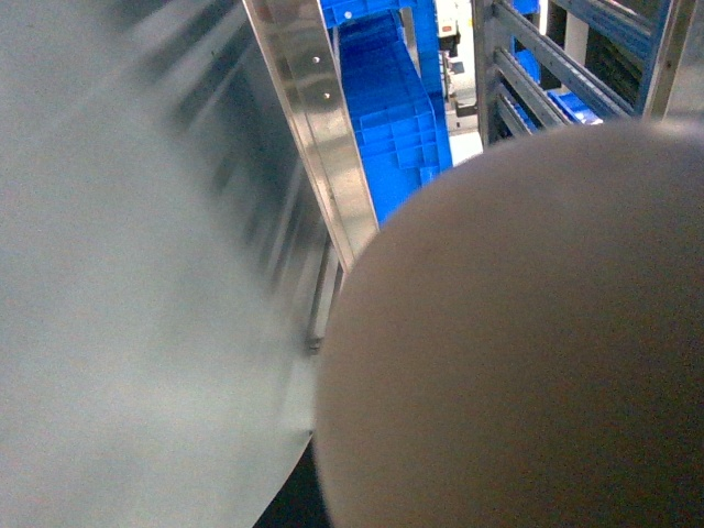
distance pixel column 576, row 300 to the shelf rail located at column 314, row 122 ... 75cm
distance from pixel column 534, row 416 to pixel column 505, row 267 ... 2cm
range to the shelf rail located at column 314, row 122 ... 76cm
